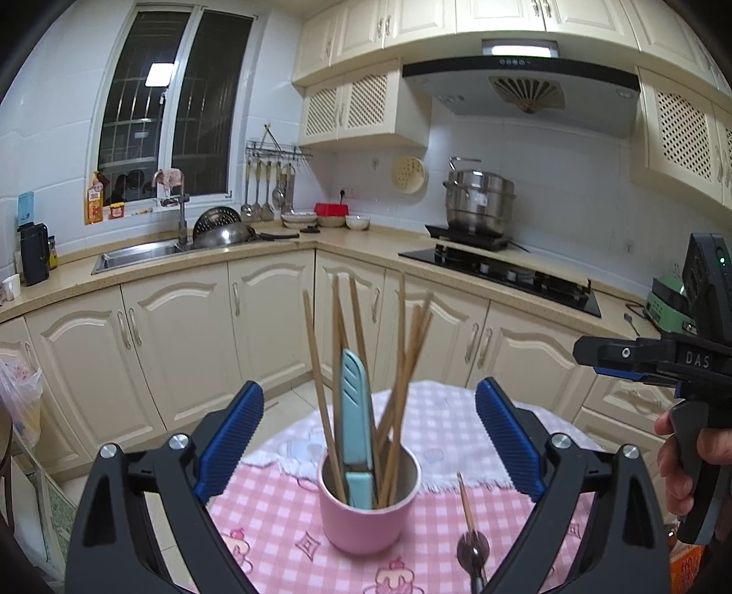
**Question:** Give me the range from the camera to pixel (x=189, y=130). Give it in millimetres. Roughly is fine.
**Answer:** about 1106 millimeters

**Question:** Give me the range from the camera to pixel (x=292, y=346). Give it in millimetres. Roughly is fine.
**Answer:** about 1364 millimeters

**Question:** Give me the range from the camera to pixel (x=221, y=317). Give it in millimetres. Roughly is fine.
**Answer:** about 1007 millimeters

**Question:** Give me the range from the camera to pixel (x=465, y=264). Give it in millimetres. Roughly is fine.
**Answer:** about 1008 millimeters

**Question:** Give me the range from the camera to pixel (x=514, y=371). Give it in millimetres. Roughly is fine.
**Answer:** about 788 millimeters

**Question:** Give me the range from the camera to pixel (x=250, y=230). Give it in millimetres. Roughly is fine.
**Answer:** about 1147 millimeters

